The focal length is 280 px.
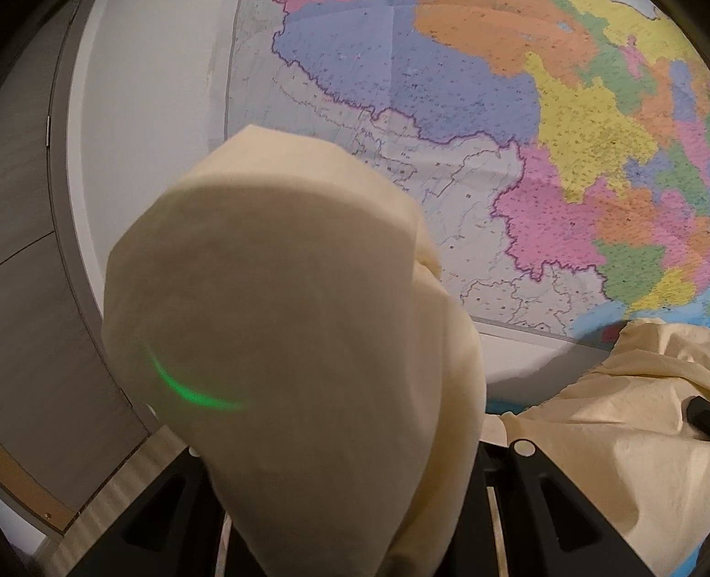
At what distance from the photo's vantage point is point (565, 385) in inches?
10.69

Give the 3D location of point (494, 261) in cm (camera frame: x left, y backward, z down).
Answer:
(-13.7, -25.3, -2.8)

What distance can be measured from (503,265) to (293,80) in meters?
0.291

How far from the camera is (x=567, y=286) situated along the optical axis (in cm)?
22.7

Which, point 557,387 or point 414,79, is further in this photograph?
point 557,387

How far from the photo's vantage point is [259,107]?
0.257 meters

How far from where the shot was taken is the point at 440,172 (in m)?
0.237

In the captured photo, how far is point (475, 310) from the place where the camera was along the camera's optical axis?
11.19 inches

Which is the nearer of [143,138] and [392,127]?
[392,127]

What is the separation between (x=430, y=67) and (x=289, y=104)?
15.2cm

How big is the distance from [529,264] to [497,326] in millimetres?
79

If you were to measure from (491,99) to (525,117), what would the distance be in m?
0.034

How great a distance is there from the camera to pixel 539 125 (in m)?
0.176

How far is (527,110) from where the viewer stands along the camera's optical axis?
0.571 ft

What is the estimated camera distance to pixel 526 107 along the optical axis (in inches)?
6.82

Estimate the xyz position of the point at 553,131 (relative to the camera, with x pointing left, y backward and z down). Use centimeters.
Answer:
(-17.3, -17.2, -14.1)

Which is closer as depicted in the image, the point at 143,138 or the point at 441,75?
the point at 441,75
